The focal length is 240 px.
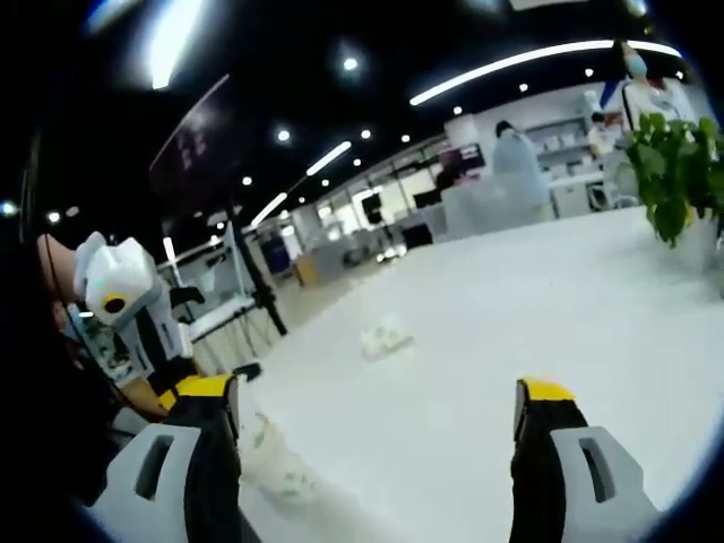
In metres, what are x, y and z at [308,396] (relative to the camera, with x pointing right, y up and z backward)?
(-0.114, -0.209, -0.367)

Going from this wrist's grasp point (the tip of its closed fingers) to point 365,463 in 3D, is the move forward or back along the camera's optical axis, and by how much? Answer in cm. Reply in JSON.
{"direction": "forward", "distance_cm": 7.8}

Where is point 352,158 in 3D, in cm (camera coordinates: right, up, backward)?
(-51.9, 275.8, -520.9)

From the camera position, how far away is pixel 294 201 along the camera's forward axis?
16.630 feet

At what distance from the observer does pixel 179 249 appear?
4232 millimetres

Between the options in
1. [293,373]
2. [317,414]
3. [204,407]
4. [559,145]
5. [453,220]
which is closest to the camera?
[204,407]

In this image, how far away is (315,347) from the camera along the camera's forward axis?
55.7cm

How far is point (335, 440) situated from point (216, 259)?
5.724 meters

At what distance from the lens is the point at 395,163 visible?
5360mm

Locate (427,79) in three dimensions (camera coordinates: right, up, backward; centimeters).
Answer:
(81.7, 303.6, -274.4)

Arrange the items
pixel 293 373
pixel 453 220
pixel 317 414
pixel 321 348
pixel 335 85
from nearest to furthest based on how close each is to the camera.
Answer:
pixel 317 414
pixel 293 373
pixel 321 348
pixel 453 220
pixel 335 85

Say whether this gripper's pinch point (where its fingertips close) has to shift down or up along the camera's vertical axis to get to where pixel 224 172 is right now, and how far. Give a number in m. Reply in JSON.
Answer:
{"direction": "up", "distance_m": 0.360}

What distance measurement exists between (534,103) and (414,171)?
10.815 feet

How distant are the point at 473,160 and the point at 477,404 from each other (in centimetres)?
307.5

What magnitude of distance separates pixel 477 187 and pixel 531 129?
407.8cm

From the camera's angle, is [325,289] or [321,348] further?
[325,289]

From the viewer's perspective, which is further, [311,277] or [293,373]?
[311,277]

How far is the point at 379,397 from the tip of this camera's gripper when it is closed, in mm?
220

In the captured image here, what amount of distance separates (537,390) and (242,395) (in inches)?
21.48

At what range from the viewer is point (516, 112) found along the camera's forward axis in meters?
3.253

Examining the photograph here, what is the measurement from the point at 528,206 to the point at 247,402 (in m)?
1.200

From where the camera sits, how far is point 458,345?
362mm

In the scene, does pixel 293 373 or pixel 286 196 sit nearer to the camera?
pixel 293 373

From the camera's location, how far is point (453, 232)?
1.137 metres

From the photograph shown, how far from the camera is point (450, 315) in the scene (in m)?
0.467

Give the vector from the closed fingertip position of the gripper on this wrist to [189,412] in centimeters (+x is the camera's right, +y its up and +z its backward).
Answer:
(-7.6, 0.7, 7.3)

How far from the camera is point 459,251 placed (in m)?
0.907
